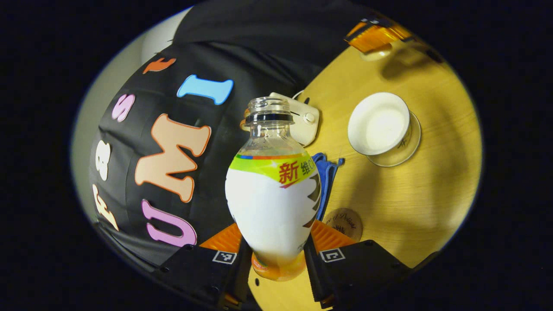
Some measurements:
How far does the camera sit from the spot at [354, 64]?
281 mm
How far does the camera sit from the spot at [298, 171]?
73 mm
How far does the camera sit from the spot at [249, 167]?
71 mm
